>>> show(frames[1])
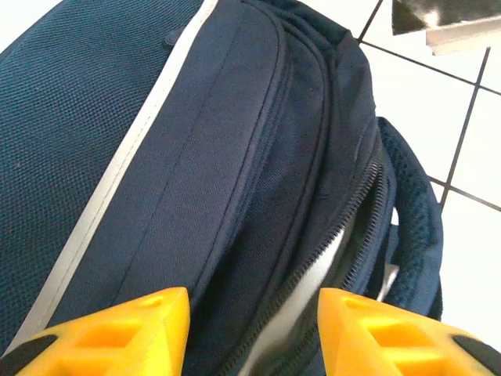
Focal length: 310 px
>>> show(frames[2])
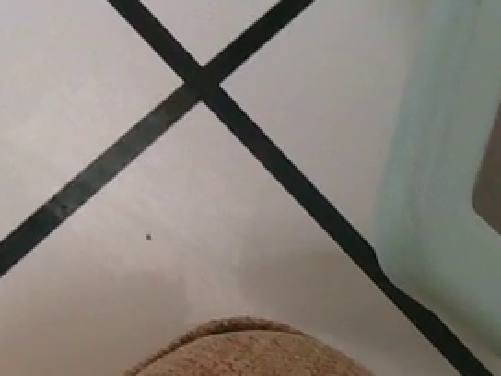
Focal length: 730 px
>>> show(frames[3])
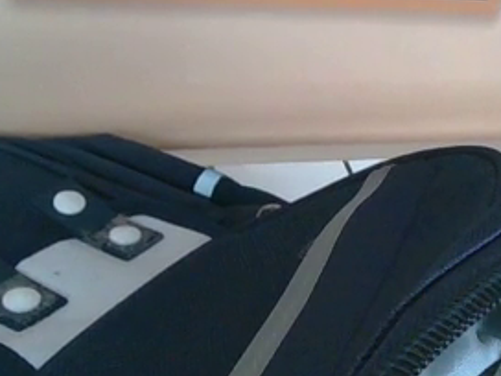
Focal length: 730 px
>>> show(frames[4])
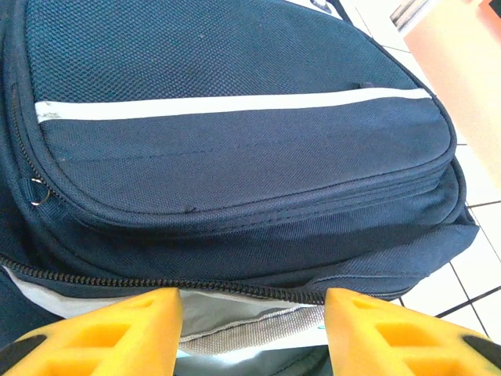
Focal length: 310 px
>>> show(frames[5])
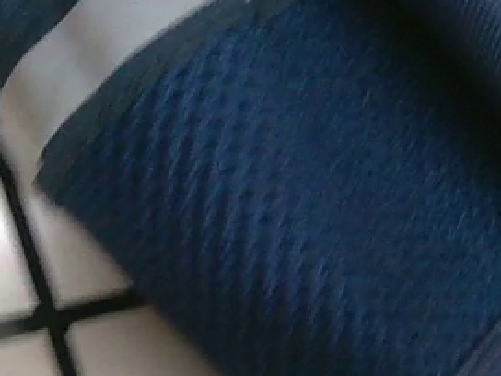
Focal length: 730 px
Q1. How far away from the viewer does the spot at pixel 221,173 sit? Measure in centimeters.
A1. 10.1 centimetres

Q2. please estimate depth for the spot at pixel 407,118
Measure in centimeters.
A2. 11.4 centimetres

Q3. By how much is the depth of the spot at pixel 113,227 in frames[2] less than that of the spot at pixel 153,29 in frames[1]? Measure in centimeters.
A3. 7.1 centimetres

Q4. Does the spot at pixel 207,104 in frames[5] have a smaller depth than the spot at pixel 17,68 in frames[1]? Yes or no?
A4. yes

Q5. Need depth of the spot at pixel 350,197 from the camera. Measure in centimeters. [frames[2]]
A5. 11.9 centimetres

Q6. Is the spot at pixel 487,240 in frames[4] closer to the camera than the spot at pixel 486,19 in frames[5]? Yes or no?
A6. no

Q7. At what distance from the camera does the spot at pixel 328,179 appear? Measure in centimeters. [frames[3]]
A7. 50.6 centimetres

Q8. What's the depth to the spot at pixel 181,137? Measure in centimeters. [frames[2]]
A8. 11.5 centimetres

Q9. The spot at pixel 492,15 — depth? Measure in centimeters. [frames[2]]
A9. 8.6 centimetres

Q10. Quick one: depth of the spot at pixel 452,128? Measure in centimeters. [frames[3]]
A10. 58.8 centimetres

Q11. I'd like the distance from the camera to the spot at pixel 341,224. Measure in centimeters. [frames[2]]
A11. 11.8 centimetres

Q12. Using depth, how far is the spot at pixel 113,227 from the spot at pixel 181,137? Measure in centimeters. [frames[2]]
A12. 1.8 centimetres

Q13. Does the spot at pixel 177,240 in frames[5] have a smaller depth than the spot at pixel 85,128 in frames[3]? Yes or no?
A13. yes

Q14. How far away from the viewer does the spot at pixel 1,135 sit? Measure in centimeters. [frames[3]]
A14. 47.3 centimetres

